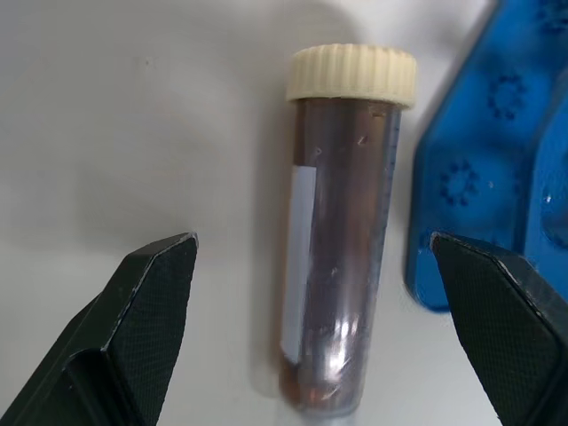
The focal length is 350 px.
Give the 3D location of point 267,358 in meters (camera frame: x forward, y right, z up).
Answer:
(0.127, -0.006, -0.052)

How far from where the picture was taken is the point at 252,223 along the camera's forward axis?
0.374ft

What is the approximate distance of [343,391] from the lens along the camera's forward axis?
11.2 cm

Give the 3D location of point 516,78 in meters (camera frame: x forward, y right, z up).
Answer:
(0.126, 0.084, 0.050)

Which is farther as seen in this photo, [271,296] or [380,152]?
[271,296]

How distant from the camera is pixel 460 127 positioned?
0.412ft

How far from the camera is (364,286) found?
0.347 feet

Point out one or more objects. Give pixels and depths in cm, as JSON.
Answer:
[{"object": "bright blue plastic rack", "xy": [498, 178], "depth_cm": 13.0}, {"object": "beige desk", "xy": [133, 133], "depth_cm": 9.7}]

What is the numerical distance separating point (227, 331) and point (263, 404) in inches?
1.34

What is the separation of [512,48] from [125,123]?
13.4cm

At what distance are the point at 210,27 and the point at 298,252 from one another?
0.226 ft

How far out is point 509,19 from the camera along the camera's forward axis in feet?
0.404

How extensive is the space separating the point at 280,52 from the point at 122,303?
82mm

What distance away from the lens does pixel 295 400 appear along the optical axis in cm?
11.3

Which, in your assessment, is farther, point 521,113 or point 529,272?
point 521,113

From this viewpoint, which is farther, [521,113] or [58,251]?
[521,113]

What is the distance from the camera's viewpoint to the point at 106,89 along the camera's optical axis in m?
0.093

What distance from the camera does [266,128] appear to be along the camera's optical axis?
109 millimetres
